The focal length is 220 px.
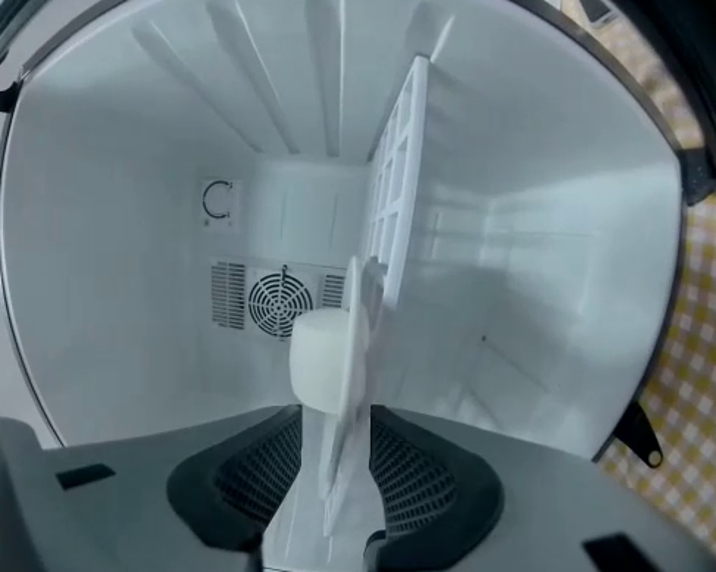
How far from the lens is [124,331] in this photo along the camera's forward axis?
14.4cm

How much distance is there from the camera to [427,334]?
0.285 m

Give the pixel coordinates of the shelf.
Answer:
[396, 188]

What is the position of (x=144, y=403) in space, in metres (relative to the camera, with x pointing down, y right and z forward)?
(0.133, -0.239, 0.165)

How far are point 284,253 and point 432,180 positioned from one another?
18.9cm

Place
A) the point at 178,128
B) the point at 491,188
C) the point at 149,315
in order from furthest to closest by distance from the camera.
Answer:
the point at 491,188 → the point at 149,315 → the point at 178,128

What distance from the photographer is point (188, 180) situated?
0.666 feet

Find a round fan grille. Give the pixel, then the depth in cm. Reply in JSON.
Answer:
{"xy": [281, 300], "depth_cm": 25.4}

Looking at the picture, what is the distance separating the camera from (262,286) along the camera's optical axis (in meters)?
0.250

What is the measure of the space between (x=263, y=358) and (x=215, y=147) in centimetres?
26.0

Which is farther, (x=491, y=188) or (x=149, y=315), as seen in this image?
(x=491, y=188)

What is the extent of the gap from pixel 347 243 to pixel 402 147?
0.158 metres

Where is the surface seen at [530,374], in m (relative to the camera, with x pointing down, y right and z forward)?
(0.080, 0.165, 0.179)

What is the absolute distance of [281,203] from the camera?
0.778 ft

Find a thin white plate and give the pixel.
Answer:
(355, 327)

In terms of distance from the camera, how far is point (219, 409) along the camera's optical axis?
26.0 cm

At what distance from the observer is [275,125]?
0.151 metres

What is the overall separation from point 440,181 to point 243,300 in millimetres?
275

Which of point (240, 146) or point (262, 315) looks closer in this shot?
point (240, 146)

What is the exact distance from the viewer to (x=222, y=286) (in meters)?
0.249
